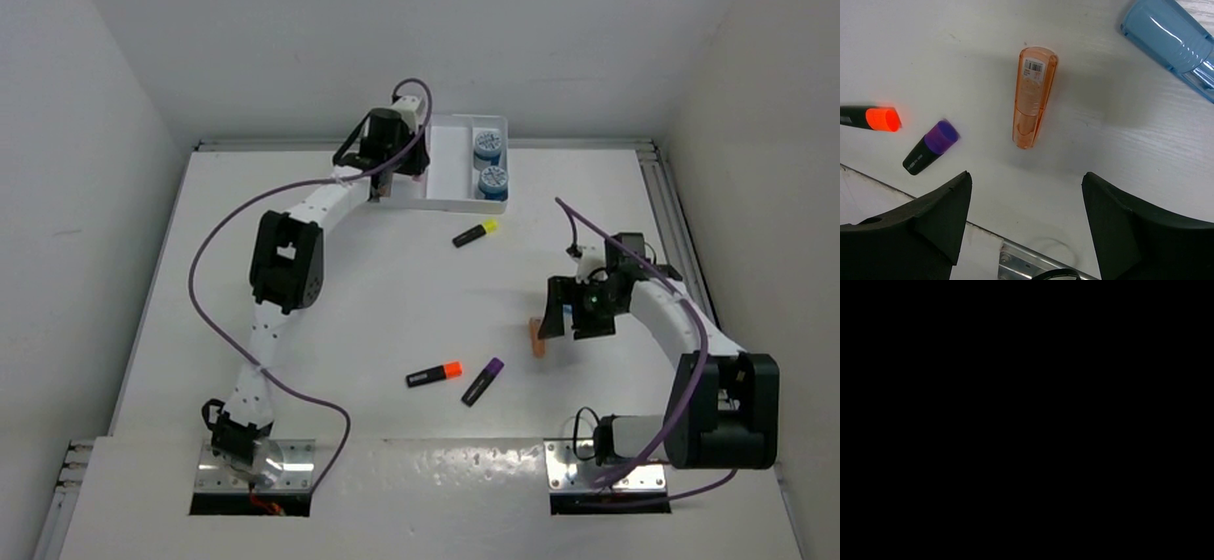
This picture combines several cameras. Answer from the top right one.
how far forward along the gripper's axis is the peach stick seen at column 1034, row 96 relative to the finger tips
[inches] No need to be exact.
2 inches
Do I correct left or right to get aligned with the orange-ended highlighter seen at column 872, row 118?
left
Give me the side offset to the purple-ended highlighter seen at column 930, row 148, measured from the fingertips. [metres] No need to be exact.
0.10 metres to the left
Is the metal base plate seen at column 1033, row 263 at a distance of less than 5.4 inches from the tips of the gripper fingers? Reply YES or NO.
NO
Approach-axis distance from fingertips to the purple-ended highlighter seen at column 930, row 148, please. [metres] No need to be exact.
0.07 metres
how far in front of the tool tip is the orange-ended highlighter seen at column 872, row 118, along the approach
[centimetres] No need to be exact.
11 centimetres
